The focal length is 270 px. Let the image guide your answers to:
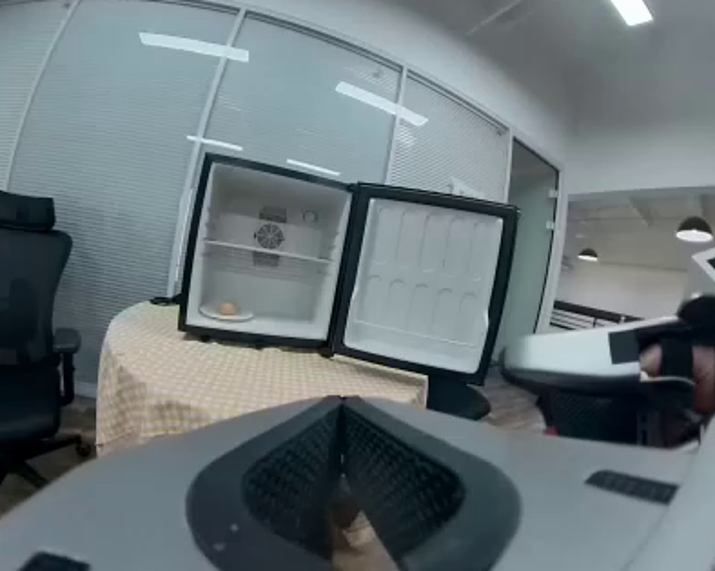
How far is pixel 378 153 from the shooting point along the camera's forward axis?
1.58 meters

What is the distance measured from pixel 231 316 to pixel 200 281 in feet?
0.43

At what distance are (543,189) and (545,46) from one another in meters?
1.42

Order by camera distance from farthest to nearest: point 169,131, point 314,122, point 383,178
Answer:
point 383,178 > point 314,122 > point 169,131

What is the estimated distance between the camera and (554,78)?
2.11 m

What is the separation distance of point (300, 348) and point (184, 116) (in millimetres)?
1332

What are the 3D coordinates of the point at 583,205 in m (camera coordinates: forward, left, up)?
(2.493, -2.482, 0.821)

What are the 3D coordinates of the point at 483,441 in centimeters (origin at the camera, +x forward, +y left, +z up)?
(7.5, -3.8, -4.7)

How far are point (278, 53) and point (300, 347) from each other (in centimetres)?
161.2

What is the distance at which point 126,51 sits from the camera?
2.863 feet

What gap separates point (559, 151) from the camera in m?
2.40

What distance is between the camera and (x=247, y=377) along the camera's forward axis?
1.761 feet

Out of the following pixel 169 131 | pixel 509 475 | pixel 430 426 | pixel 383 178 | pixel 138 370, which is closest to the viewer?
pixel 509 475

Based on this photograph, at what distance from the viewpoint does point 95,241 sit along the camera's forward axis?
1.03 meters

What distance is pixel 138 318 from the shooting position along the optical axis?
26.43 inches

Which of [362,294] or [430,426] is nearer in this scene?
[430,426]

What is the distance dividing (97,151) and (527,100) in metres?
3.36

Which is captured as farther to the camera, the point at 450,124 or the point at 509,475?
the point at 450,124

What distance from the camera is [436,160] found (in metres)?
1.77

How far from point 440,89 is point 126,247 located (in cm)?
226.2

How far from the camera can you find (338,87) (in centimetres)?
140.9

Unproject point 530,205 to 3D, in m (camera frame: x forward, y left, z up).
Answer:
(2.529, -1.793, 0.791)

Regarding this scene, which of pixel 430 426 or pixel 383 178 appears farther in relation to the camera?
pixel 383 178
